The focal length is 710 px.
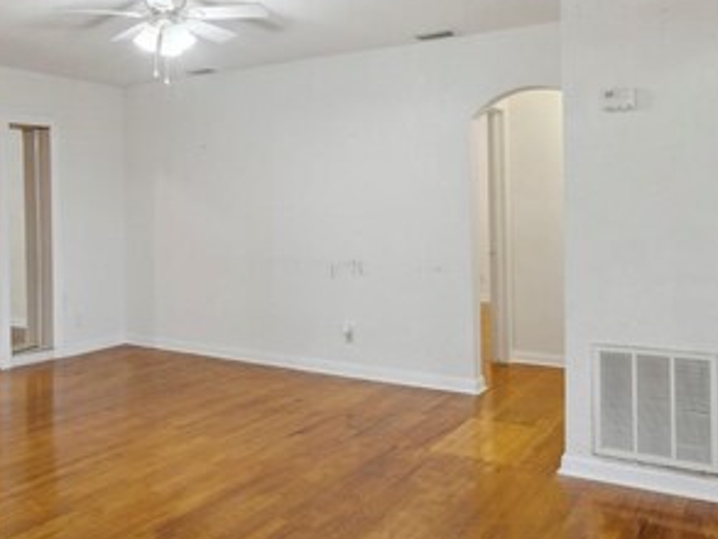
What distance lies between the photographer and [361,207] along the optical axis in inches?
217

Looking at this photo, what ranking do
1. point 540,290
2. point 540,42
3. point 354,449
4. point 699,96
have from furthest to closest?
point 540,290 → point 540,42 → point 354,449 → point 699,96

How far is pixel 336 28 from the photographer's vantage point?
465cm

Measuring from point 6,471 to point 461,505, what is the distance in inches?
90.5

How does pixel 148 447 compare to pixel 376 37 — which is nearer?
pixel 148 447

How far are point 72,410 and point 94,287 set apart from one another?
6.81 ft

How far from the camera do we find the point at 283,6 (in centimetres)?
410

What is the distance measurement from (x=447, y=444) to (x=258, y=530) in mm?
1403

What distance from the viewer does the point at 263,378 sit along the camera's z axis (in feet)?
18.3

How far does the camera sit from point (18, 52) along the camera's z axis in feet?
16.8

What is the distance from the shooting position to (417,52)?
5.15m

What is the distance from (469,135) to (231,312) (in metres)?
2.65

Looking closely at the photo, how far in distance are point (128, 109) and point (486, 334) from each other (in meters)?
4.03

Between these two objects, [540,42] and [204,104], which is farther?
[204,104]

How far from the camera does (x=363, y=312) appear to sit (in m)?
5.58

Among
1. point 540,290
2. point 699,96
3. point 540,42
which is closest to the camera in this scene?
point 699,96

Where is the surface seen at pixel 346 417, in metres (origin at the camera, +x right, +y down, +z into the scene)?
(-0.09, 0.93, 4.58)

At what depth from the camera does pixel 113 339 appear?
6.76 m

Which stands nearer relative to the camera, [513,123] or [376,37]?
[376,37]

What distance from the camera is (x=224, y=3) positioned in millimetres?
3997

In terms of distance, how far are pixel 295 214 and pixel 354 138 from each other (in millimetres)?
828

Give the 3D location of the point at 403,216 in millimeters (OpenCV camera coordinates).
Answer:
(320, -411, 5344)

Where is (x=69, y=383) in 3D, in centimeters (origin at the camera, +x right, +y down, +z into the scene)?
(-223, 86, 539)
